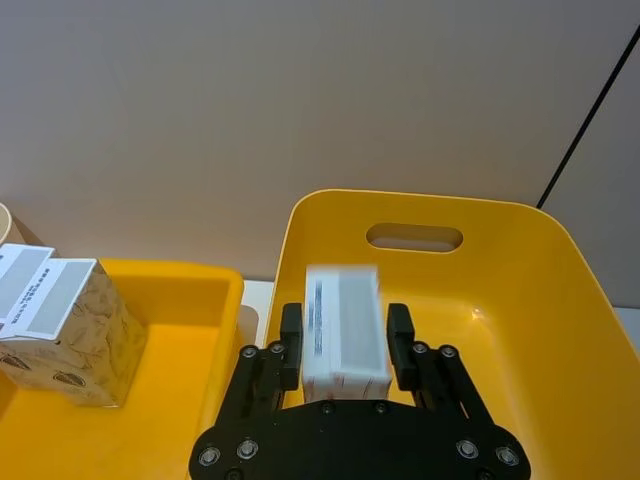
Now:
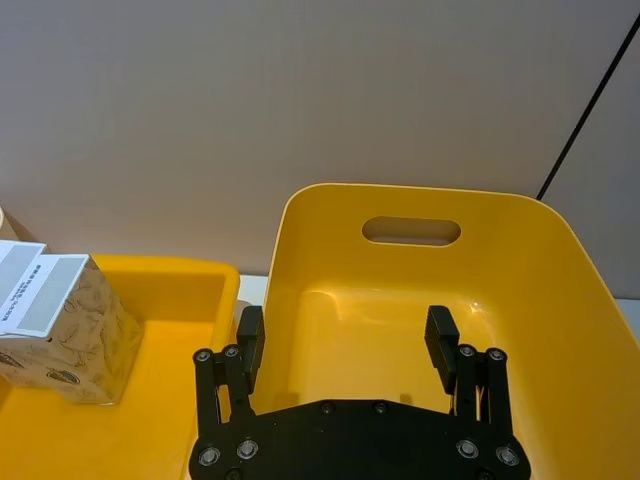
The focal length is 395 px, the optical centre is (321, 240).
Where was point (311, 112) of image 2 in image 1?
[316, 120]
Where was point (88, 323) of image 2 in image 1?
[95, 326]
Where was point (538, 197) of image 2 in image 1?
[538, 205]
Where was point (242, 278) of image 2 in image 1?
[246, 283]
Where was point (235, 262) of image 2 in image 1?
[239, 268]
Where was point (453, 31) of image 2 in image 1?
[456, 43]
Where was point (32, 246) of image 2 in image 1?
[40, 250]
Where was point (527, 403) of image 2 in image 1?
[527, 409]
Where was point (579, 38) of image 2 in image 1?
[579, 51]
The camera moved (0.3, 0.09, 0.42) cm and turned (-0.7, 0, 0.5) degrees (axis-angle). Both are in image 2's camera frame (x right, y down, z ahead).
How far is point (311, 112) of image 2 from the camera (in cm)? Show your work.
Same point in image 1: (316, 120)
Lens distortion: small
Corrected for the turn = (316, 120) rotated by (0.7, 0, -0.5) degrees = (315, 115)
Disparity in x = 315 - 311 = 4 px, too small to triangulate
Depth by eye ≈ 25.9 cm
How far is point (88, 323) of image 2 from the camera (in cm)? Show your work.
Same point in image 1: (95, 326)
Lens distortion: small
Corrected for the turn = (95, 326) rotated by (0.7, 0, -0.5) degrees = (96, 323)
Disparity in x = 96 - 88 = 8 px, too small to triangulate
Depth by eye ≈ 25.1 cm
